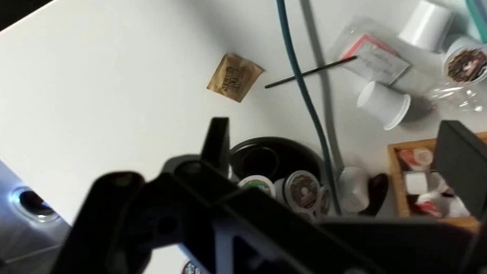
Using depth, how far is the brown packet near (234, 77) from the white cup near (384, 104)?

Approximately 7.2 inches

please estimate depth for the pod near (468, 66)

Approximately 15.8 inches

How much jaw opening does the brown packet near (234, 77) require?

Approximately 1.9 inches

